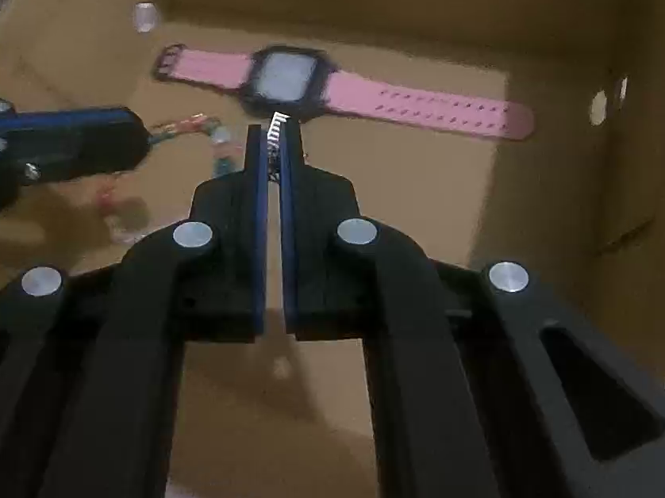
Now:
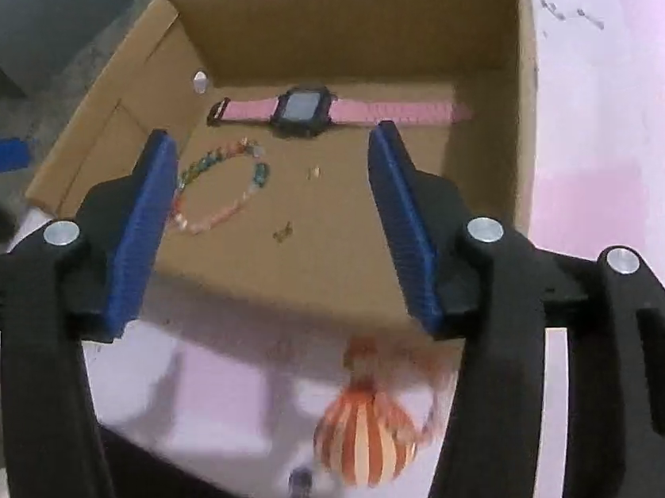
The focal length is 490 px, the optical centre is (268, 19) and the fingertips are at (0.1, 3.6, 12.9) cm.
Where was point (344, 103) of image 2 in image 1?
[347, 80]
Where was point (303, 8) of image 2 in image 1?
out of view
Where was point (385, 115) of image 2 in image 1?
[405, 110]
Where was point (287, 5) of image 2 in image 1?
out of view
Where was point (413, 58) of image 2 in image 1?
[463, 25]
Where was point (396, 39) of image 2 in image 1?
out of view
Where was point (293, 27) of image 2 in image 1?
out of view
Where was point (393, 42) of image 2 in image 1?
out of view
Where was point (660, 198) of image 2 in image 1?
out of view
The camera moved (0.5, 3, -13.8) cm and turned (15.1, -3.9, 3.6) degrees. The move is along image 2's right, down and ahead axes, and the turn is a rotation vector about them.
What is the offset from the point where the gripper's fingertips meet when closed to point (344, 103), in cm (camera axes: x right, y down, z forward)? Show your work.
In image 1: (347, 80)
Lens distortion: small
Corrected for the turn = (347, 80) rotated by (-15.1, 3.9, -3.6) degrees = (397, 214)
Disparity in y = 214 - 103 = 111 px
Pixels from centre = 214 - 19 = 195 px
Depth = (focal length * move down - pixels from centre * move ahead) / disparity = (490 * 3 - 195 * (-13.8)) / 111 = (1470 - (-2691)) / 111 = 4161 / 111 = 37.5 cm
Right of the camera = (x - centre x) * depth / focal length = (344 - 268) * 37.5 / 490 = 5.8 cm
Down from the camera = (y - centre y) * depth / focal length = (103 - 19) * 37.5 / 490 = 6.4 cm
From the fingertips = (right, down, depth) - fingertips = (5.8, 6.4, 37.5) - (0.1, 3.6, 12.9) = (5.7, 2.8, 24.6) cm
Between the fingers? no
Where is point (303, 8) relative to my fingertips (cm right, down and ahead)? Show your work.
In image 1: out of view, so can't triangulate
Depth ≈ 37.6 cm
Right of the camera = (x - centre x) * depth / focal length = (303 - 268) * 37.6 / 490 = 2.7 cm
Down from the camera = (y - centre y) * depth / focal length = (8 - 19) * 37.6 / 490 = -0.8 cm
From the fingertips = (right, down, depth) - fingertips = (2.7, -0.8, 37.6) - (0.1, 3.6, 12.9) = (2.6, -4.4, 24.7) cm
Between the fingers? no
